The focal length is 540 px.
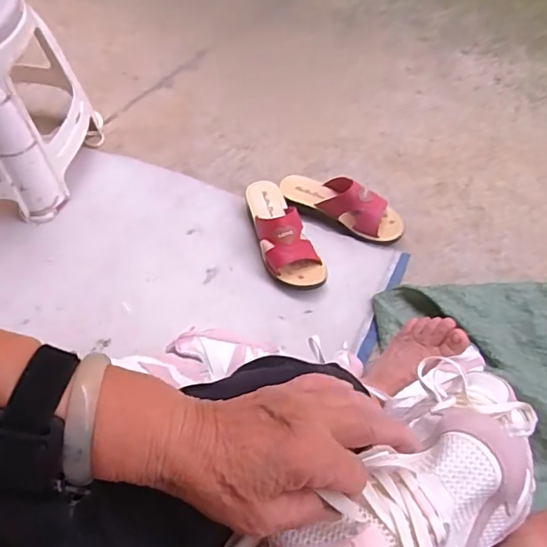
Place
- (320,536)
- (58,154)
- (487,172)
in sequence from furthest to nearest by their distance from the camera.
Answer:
(487,172) → (58,154) → (320,536)

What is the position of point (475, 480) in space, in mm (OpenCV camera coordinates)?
(128, 131, 340)

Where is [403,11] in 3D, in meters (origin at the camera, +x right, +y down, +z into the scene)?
(0.330, -0.669, 1.393)

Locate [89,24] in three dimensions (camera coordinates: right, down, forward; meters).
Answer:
(-0.436, -0.590, 1.283)

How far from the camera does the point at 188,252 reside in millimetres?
920

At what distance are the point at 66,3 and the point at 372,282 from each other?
42.29 inches

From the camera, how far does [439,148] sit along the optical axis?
1087 mm

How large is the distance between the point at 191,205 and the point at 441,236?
0.45m

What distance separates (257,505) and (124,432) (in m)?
0.07

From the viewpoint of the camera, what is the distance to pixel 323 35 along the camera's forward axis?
4.128 feet

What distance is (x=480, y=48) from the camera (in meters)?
1.27

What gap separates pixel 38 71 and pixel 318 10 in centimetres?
68.3

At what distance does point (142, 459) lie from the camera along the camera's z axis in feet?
0.85

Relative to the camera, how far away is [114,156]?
104.1 centimetres

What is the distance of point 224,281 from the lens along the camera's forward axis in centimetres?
89.1

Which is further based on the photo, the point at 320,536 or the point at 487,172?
the point at 487,172

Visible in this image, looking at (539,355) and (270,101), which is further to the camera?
(270,101)

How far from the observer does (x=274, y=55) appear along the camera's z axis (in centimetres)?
120.7

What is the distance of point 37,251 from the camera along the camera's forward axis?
91.6 centimetres

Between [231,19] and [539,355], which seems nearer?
[539,355]

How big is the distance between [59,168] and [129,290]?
0.855ft

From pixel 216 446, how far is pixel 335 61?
1.10 metres

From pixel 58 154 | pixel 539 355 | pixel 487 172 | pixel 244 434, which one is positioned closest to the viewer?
pixel 244 434
